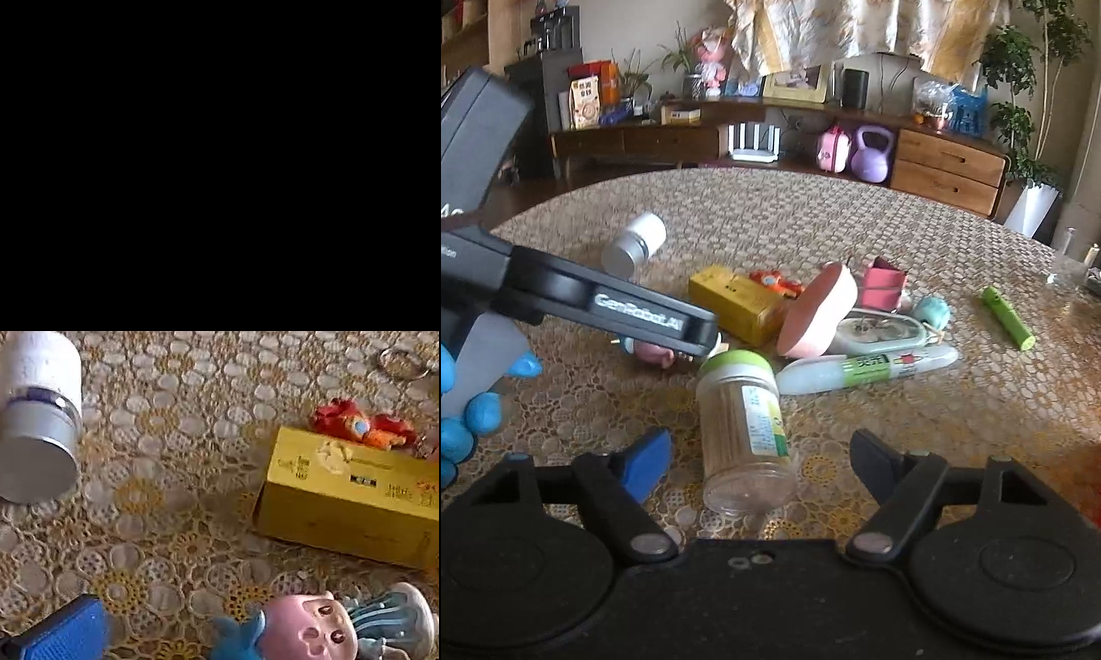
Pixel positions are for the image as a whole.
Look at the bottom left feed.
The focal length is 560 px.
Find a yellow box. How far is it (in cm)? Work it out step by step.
Location: (353, 495)
Edge pixels: (345, 554), (370, 449)
Span in pixels = √((370 - 345)² + (554 - 449)²) = 108 px
Physical span ≈ 4.0 cm
Depth = focal length · physical span / span in pixels = 560 · 4.0 / 108 = 20.7 cm
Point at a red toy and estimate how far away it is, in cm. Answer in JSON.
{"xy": [364, 429], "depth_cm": 24.5}
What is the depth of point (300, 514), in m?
0.20
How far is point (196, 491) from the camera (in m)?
0.22
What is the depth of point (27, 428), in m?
0.18
